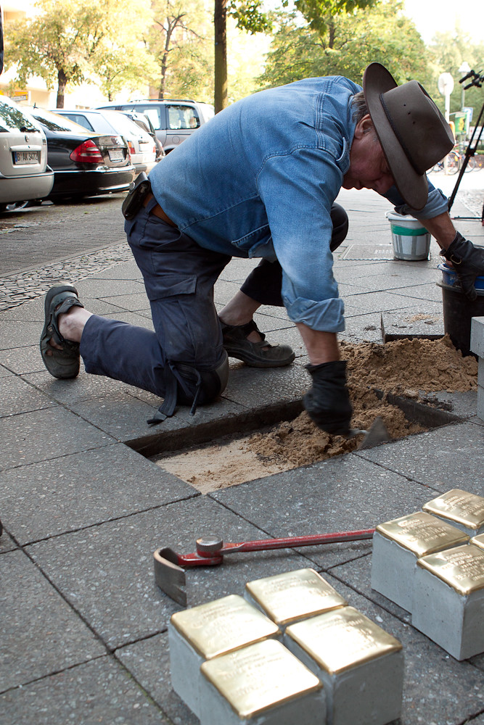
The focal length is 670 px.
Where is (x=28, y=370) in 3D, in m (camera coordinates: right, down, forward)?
(-1.15, 0.04, 3.62)

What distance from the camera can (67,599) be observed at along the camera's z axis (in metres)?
1.74

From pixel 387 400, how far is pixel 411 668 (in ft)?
5.85

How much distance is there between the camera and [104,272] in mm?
6617

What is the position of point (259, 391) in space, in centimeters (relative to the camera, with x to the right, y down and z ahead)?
(9, 14, 329)

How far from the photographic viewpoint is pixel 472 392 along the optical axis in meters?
3.14

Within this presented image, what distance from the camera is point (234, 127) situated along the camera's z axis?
2562 millimetres

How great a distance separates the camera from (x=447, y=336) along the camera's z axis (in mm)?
3549

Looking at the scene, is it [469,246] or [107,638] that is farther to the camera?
[469,246]

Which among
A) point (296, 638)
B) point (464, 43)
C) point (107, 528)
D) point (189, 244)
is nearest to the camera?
point (296, 638)

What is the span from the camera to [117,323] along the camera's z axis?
3.27 metres

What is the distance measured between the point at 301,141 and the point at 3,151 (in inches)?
319

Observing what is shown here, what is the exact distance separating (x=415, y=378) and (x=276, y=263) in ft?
2.97

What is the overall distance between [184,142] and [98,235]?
6369 millimetres

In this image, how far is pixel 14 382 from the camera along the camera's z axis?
343 centimetres

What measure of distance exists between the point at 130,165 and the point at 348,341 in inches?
404

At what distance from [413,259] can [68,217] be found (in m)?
6.40

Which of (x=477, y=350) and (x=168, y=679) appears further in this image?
(x=477, y=350)

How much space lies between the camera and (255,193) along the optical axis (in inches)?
103

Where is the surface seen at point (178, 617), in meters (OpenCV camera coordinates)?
(-0.13, 0.53, 1.40)

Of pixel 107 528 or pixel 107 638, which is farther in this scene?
pixel 107 528

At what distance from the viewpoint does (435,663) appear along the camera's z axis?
1513 mm

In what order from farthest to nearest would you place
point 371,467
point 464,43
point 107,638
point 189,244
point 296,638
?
point 464,43 → point 189,244 → point 371,467 → point 107,638 → point 296,638
